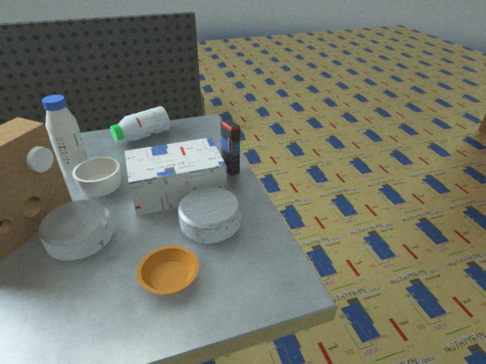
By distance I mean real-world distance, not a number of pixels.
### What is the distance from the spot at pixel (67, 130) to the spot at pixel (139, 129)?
Roughly 14.4 centimeters.

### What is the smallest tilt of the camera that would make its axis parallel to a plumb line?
Roughly 53°.

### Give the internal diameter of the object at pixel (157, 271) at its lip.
Roughly 6.2 centimeters.

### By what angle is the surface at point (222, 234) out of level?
Roughly 90°.

